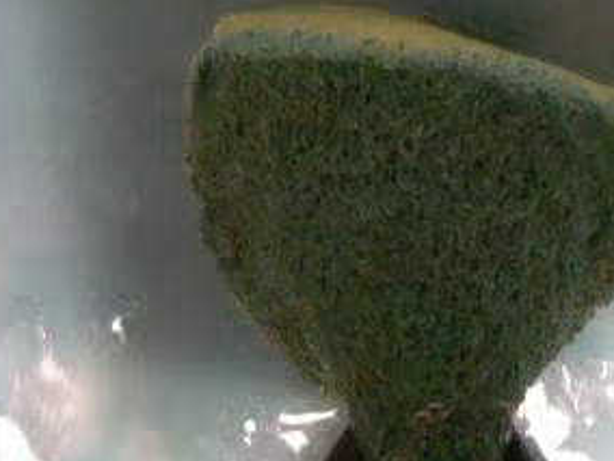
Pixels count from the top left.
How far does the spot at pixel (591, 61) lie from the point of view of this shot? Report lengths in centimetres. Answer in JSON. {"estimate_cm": 8.0}
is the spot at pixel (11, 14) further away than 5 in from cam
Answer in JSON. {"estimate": false}
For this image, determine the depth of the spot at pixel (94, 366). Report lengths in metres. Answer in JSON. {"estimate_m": 0.101}
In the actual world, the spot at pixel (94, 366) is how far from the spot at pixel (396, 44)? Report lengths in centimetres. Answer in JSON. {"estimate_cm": 6.2}
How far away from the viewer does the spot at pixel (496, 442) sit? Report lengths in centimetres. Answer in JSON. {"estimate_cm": 7.0}
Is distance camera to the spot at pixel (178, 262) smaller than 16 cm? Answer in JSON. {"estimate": true}
